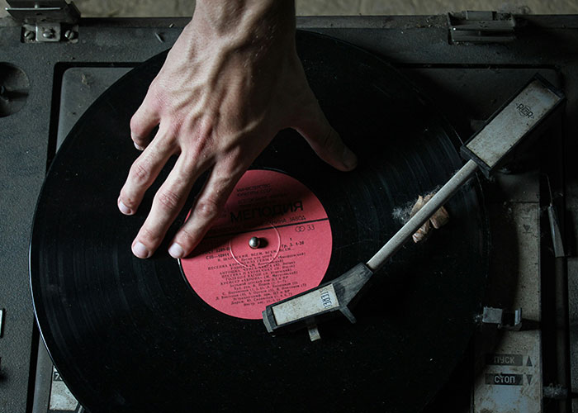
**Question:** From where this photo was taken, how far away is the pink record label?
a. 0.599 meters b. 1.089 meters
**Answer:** a

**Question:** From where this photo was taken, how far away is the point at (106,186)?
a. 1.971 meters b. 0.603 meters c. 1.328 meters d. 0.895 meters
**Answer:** b

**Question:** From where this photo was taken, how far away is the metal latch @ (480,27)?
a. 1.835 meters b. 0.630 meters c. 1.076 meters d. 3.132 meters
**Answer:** b

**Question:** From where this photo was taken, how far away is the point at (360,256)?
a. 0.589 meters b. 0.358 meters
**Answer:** a

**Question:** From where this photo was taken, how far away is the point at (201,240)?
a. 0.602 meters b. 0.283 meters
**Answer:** a

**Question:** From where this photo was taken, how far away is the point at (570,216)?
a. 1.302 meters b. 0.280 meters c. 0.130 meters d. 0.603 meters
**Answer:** d

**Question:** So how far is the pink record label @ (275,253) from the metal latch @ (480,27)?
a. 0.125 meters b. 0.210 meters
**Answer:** b

